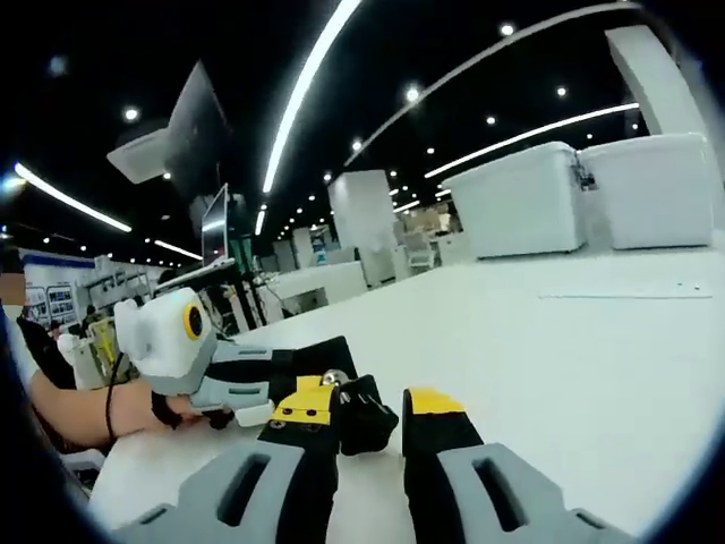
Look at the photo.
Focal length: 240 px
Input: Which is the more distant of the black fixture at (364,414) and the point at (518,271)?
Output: point at (518,271)
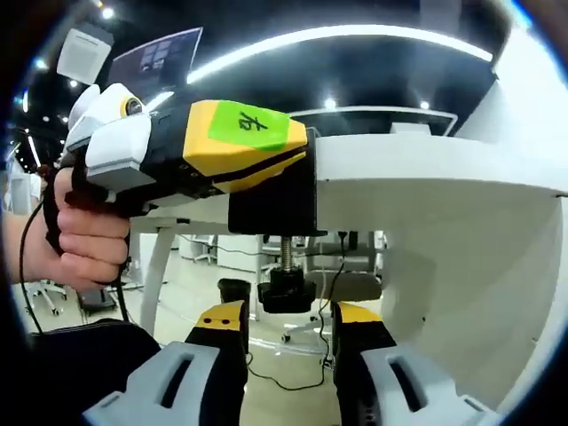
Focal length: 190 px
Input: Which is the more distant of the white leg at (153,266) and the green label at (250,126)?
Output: white leg
